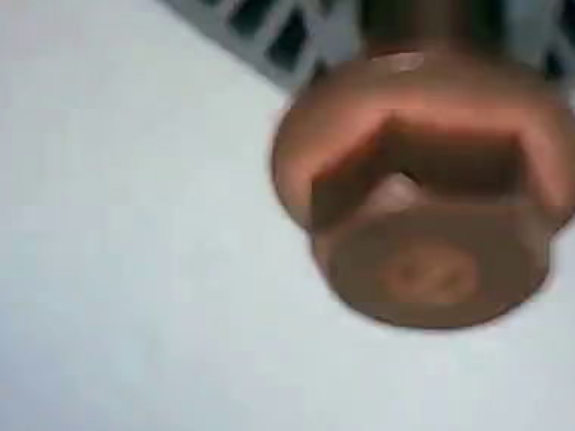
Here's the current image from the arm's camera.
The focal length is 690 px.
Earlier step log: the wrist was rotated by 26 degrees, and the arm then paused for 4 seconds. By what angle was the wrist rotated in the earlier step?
The wrist was rotated by 26 degrees.

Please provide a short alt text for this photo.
A blurry close-up shows a copper-coloured flanged bolt head above a plain white surface.

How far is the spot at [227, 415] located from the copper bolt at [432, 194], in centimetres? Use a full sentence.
The Euclidean distance from the spot at [227, 415] to the copper bolt at [432, 194] measures 23.0 cm.

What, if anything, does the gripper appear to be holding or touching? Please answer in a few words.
Unclear; no gripper contact is plainly visible.

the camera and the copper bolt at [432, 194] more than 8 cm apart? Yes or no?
No.

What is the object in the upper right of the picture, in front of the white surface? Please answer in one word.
Bolt

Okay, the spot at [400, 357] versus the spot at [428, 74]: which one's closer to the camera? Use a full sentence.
Looking at the spot at [400, 357] and the spot at [428, 74], what sits nearer the lens is the spot at [428, 74].

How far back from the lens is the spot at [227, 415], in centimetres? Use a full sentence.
The spot at [227, 415] lies at roughly 27.6 cm from the camera.

